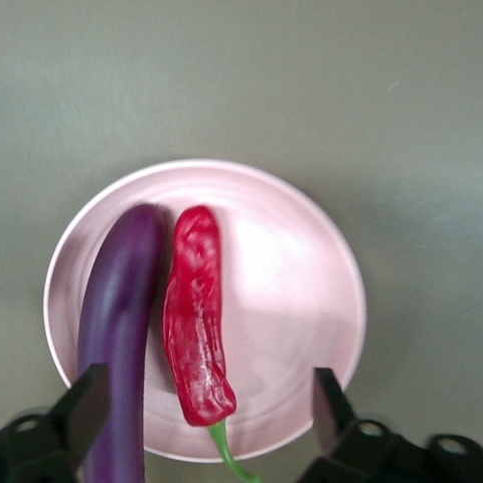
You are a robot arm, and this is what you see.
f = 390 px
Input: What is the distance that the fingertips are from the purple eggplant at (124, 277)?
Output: 3.3in.
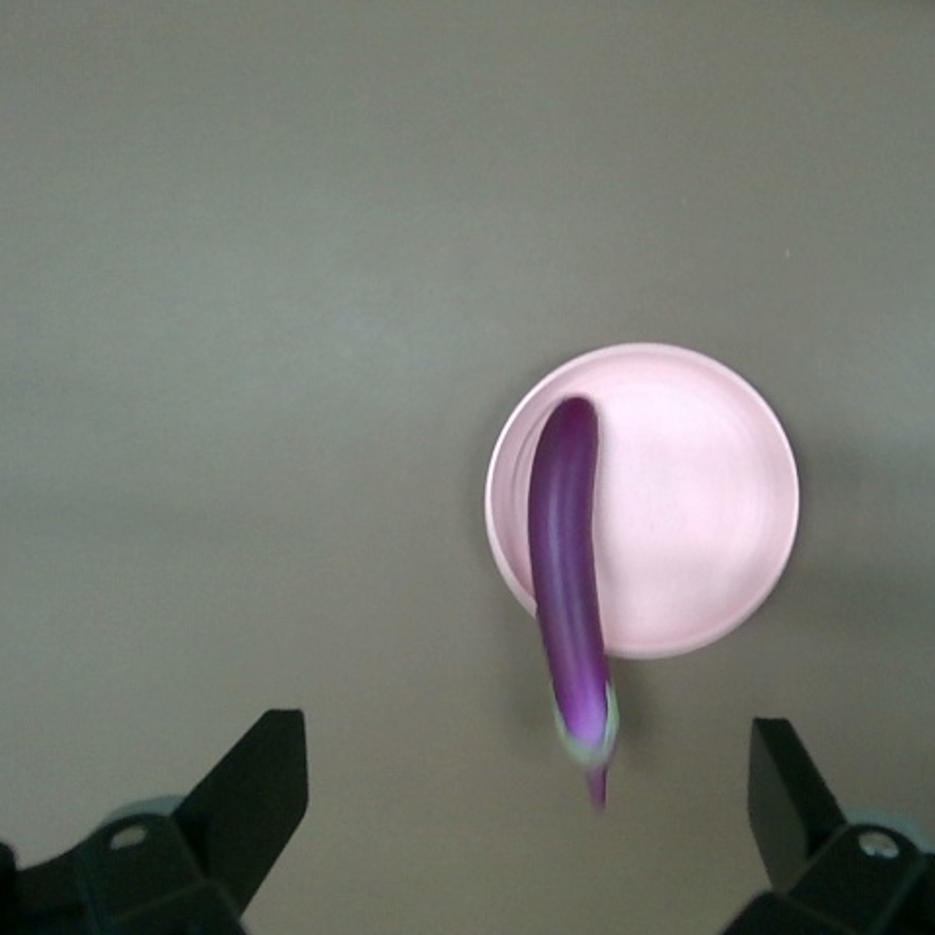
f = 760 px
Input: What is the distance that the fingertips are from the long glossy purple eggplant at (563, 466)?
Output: 11.7in.
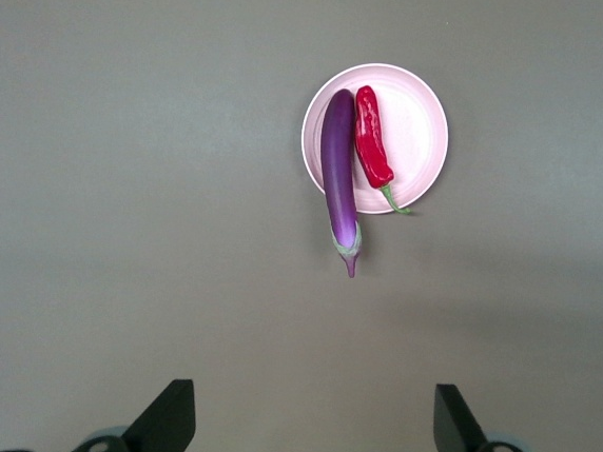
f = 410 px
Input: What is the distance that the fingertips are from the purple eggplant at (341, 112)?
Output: 17.3in.
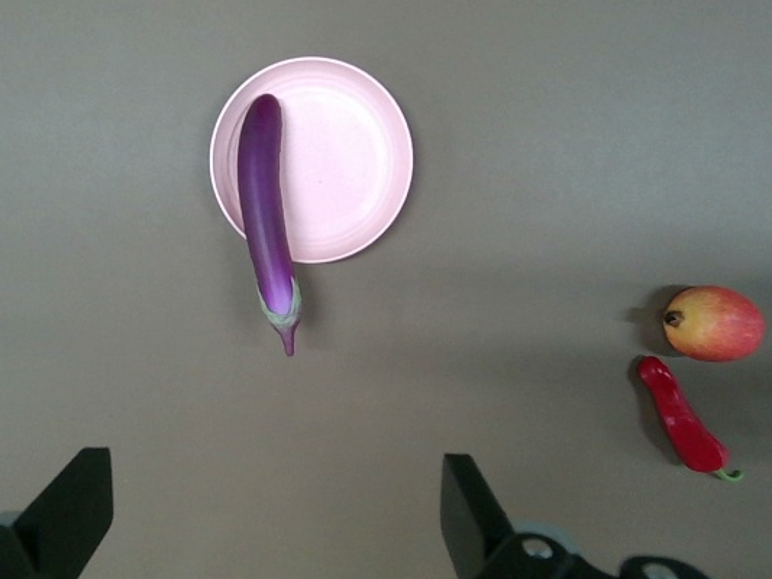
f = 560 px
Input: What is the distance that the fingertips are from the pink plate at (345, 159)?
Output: 17.3in.
